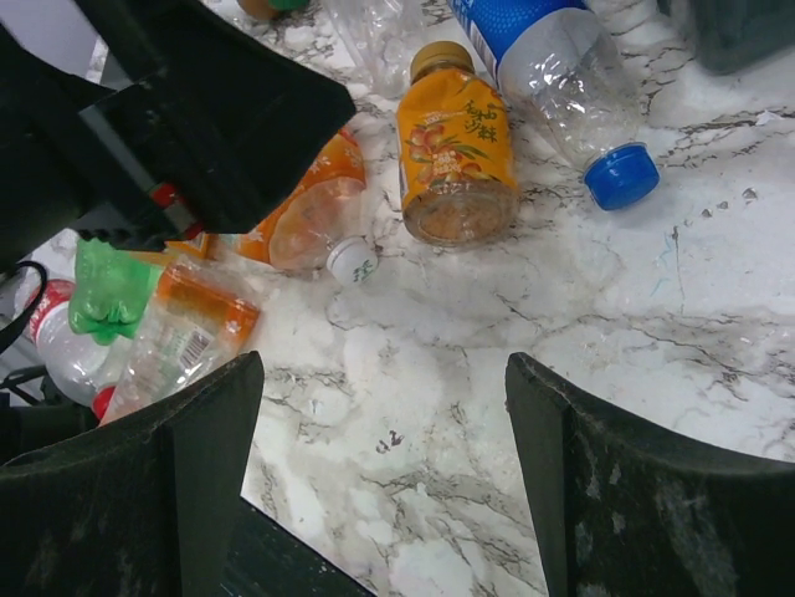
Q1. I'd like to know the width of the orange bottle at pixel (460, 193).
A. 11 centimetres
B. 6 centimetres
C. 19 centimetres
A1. B

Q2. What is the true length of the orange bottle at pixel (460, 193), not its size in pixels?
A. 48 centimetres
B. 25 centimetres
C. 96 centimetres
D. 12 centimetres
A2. D

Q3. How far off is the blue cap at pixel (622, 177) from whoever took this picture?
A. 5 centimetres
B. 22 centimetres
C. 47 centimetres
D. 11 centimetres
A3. B

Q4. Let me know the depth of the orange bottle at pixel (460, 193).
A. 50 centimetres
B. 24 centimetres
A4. B

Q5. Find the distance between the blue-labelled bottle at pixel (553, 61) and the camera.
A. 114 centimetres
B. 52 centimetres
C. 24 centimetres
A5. C

